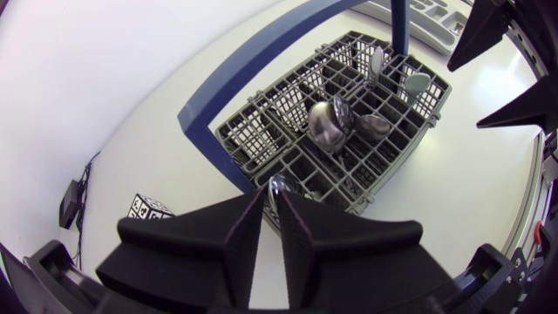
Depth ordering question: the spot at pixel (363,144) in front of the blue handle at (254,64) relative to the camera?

nope

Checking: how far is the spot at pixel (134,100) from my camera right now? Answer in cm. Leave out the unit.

55.9

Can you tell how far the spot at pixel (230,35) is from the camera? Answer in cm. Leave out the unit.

56.1

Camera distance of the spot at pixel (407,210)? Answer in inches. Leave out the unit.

7.8

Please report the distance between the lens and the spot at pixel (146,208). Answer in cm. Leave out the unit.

26.3

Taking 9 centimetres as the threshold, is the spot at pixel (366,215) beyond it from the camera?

yep

